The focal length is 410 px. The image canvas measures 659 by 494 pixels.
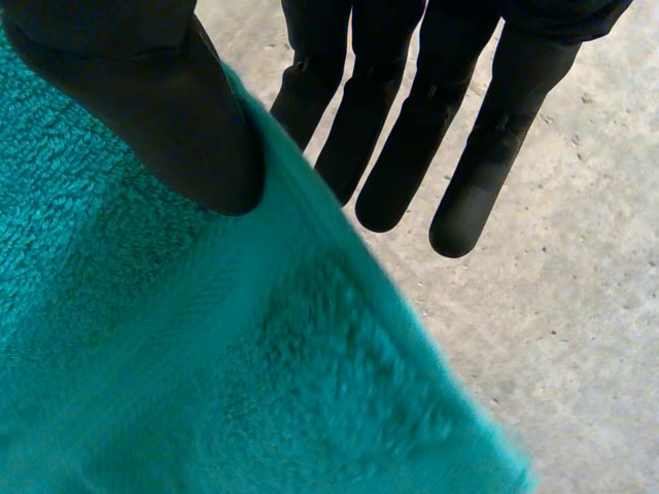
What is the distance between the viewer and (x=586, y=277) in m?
0.61

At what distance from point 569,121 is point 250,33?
19.68 inches

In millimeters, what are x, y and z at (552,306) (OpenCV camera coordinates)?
(352, 97, 626)

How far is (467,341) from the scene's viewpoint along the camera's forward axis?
2.154 feet

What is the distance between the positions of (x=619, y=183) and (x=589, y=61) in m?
0.18

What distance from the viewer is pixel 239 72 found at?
2.132 ft

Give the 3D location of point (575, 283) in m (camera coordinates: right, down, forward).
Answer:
(0.381, 0.061, 0.615)

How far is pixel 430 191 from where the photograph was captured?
62.8cm

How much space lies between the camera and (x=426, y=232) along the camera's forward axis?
25.15 inches

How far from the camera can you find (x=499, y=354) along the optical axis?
0.65 meters

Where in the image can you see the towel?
(205, 371)

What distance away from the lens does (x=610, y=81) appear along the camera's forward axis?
0.57 m

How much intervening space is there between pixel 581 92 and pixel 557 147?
82 millimetres

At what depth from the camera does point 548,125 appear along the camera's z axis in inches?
23.13

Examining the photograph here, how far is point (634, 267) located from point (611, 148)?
18.0cm
